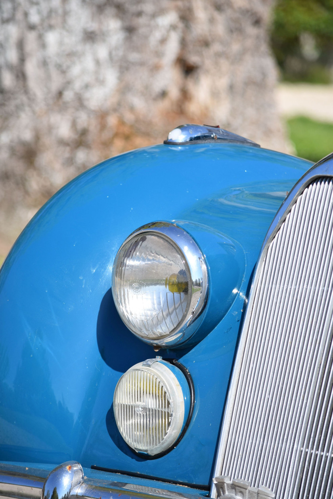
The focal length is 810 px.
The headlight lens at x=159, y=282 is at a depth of 4.3ft.
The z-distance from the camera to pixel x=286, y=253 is 4.3ft.
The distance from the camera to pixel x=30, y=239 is 5.1ft.
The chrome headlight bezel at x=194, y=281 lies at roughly 4.3ft from the camera.
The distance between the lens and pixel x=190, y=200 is 5.1ft.
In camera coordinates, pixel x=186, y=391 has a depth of 4.4ft.
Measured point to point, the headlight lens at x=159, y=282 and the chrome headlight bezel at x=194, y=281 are 0.2ft apart.
